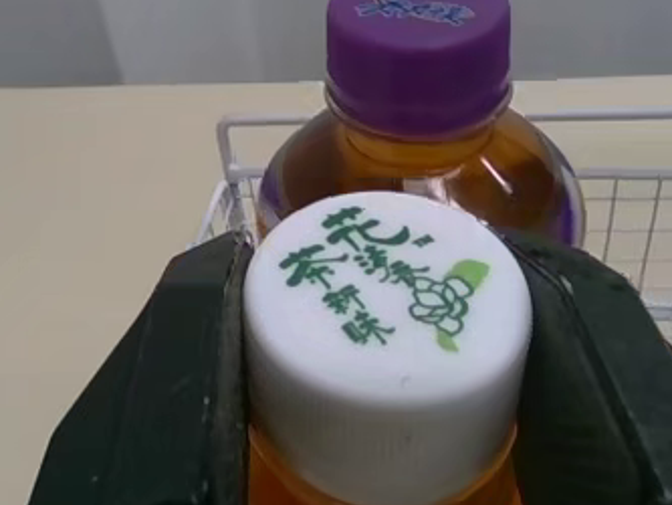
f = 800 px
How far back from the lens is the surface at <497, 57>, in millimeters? 98 mm from the camera.
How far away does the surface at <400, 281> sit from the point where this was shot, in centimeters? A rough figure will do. Maybe 8 cm.
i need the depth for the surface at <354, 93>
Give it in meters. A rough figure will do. I'd say 0.10 m.
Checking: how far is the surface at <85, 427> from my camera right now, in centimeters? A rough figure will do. Depth: 7 cm.
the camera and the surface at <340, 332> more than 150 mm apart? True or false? False
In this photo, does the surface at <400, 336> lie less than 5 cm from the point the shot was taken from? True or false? False
